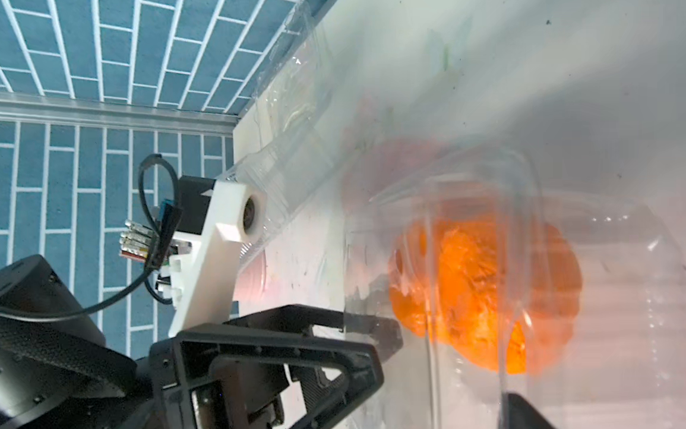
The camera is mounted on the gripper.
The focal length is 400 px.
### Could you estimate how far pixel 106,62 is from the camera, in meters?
0.518 meters.

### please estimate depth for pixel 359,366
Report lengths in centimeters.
16.1 centimeters.

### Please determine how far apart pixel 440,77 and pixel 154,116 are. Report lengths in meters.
0.590 meters.

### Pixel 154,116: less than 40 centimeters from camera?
No.

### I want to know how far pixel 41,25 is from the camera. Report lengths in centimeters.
43.0 centimeters.

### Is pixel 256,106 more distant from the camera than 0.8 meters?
No.

